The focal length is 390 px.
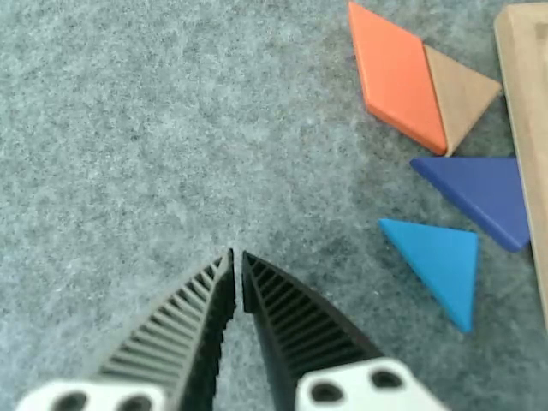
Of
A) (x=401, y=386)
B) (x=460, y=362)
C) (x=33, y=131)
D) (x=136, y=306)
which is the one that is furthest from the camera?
(x=33, y=131)

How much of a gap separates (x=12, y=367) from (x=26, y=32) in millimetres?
158

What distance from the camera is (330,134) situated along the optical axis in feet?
0.51

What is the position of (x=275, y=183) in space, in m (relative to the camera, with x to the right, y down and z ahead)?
(0.001, -0.010, 0.154)

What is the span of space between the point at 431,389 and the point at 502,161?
0.08 metres

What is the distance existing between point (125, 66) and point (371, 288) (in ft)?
0.48

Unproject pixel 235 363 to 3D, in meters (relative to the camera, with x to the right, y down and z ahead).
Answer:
(-0.014, 0.057, 0.141)

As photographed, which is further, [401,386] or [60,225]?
[60,225]

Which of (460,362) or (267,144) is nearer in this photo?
(460,362)

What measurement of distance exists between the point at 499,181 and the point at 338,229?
57 mm

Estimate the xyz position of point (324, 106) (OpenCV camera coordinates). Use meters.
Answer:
(0.021, -0.041, 0.158)

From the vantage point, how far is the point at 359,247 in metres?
0.14

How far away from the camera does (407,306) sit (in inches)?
5.36

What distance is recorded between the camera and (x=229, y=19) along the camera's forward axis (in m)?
0.18

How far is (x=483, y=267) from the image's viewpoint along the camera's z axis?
0.442 ft

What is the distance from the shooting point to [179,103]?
0.17 metres

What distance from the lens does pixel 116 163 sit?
16.8 cm

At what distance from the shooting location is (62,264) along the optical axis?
0.527 ft

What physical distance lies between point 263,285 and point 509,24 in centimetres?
12.9

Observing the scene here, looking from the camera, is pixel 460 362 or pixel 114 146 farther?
pixel 114 146

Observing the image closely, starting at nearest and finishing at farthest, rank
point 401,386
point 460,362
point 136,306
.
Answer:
point 401,386, point 460,362, point 136,306

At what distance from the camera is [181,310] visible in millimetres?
100

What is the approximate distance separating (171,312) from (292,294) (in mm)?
32
